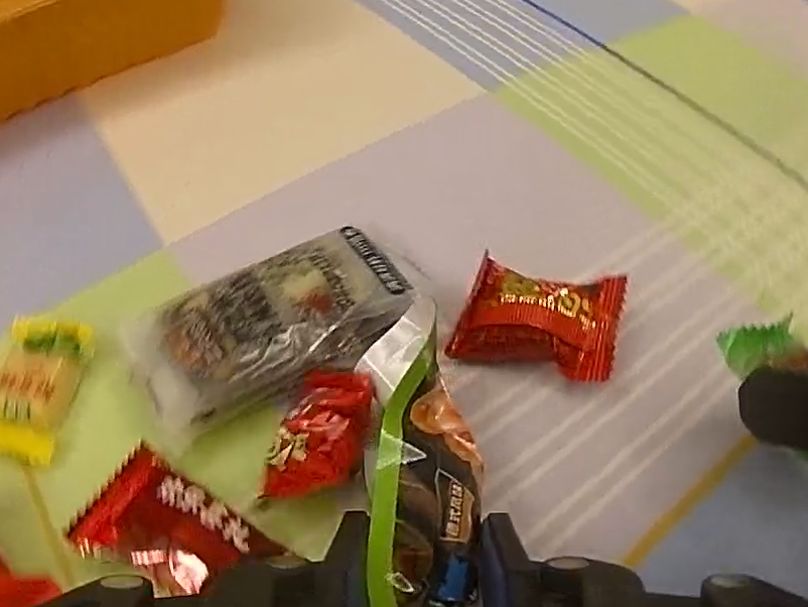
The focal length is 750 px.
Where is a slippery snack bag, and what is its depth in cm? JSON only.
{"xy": [37, 379], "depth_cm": 19.8}
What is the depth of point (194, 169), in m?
0.27
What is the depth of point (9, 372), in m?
0.20
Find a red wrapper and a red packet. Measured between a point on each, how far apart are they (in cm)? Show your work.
Red wrapper: pixel (513, 316), depth ≈ 20.7 cm
Red packet: pixel (317, 448), depth ≈ 18.0 cm
Gap in the image plane ≈ 6.0 cm
Depth gap = 20.7 − 18.0 = 2.7 cm
Total distance = √(gap in the image plane² + depth gap²) = √(6.0² + 2.7²) = 6.6 cm
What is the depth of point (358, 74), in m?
0.31
